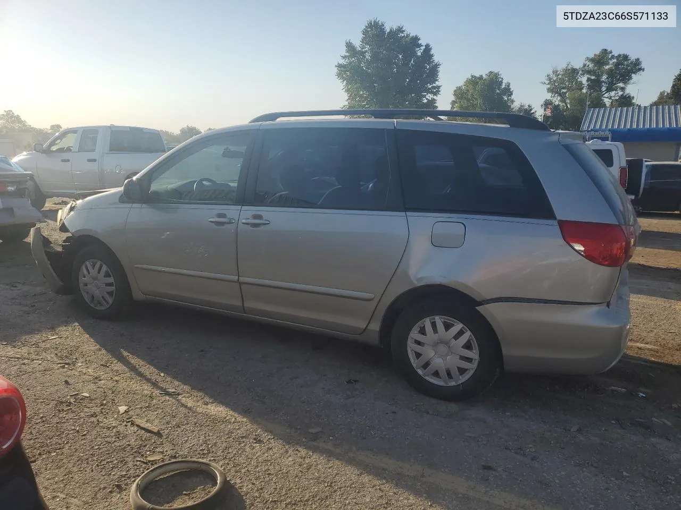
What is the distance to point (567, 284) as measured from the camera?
131 inches

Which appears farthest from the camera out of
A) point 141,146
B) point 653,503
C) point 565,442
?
point 141,146

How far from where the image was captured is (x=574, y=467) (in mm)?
3020

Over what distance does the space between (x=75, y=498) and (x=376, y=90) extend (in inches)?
2797

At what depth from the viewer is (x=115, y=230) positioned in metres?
4.99

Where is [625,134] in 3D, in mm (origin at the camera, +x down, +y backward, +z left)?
(-7051, -32375, -16629)

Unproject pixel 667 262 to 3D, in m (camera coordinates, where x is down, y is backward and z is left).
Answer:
(0.13, -9.20, -5.42)

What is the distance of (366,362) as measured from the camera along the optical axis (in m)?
4.45

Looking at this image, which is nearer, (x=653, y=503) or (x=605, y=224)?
(x=653, y=503)

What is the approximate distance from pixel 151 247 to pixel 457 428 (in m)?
2.98

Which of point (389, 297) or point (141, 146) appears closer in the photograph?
point (389, 297)

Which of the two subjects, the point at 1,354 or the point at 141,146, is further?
the point at 141,146

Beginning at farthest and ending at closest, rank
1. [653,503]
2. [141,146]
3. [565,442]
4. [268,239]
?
[141,146] > [268,239] > [565,442] > [653,503]

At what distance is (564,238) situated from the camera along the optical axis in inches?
132

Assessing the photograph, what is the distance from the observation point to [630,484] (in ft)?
9.42

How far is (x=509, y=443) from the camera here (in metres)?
3.26

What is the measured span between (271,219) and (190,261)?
0.89 metres

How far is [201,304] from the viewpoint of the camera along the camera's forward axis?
4.75m

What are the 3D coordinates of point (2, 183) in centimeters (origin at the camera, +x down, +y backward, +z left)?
(-103, -794, 483)

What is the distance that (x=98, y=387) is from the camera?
3854 millimetres

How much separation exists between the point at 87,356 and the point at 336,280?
6.90 ft

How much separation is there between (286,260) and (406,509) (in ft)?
6.71

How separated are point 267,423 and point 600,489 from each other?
1881mm
